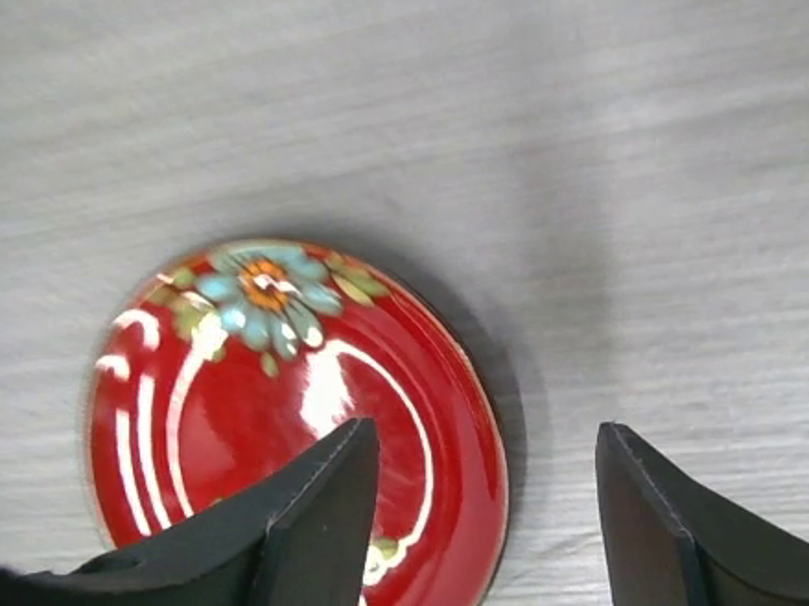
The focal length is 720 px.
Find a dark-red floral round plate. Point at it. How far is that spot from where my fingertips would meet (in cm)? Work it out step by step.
Where the fingertips would meet: pixel (483, 438), depth ≈ 14.9 cm
Dark-red floral round plate: pixel (258, 343), depth ≈ 24.6 cm
Ahead = object depth - fingertip depth = 24.6 - 14.9 = 9.7 cm
Right of the fingertips ≈ -7.8 cm
Down from the fingertips ≈ -2.0 cm
Total distance = √(ahead² + right² + down²) = √(9.7² + (-7.8)² + (-2.0)²) = 12.6 cm
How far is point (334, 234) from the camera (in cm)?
24.5
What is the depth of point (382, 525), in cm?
24.7
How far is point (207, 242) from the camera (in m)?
0.26
